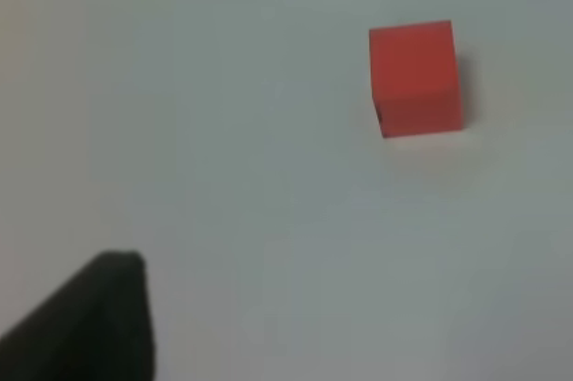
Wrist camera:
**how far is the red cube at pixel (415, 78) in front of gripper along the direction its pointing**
23.4 cm

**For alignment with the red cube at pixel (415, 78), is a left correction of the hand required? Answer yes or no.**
no

